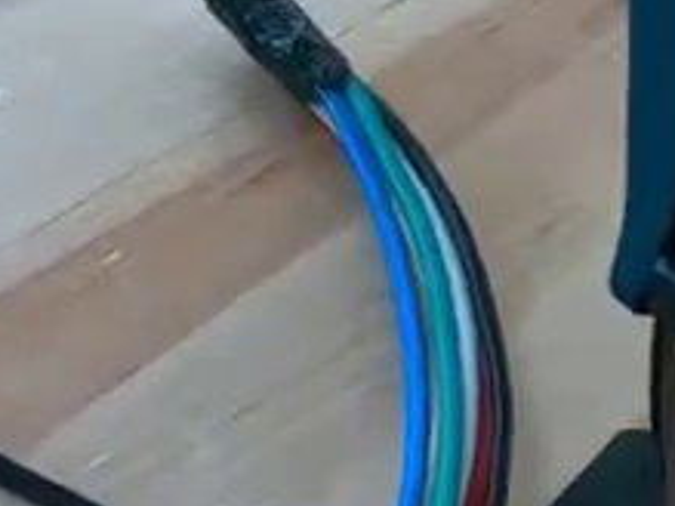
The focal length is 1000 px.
In camera coordinates, pixel [457, 452] has a depth of 19.1cm.
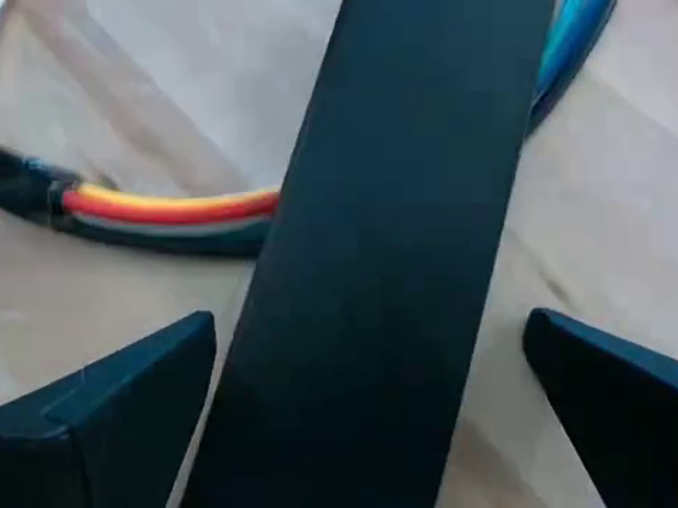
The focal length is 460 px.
In camera coordinates, the long flat black strip at [393, 242] has a depth of 9.6cm.
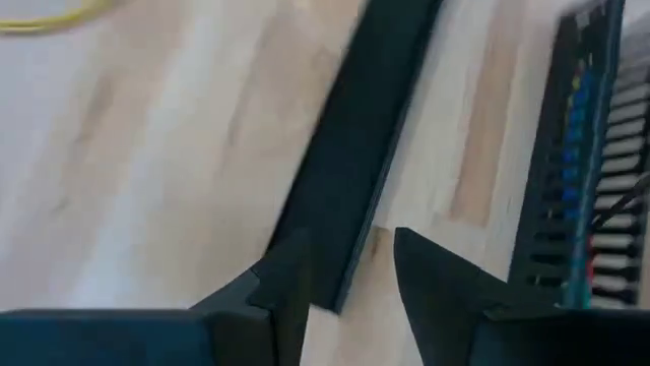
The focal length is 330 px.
In camera coordinates, pixel [33, 93] has a depth of 14.8cm.
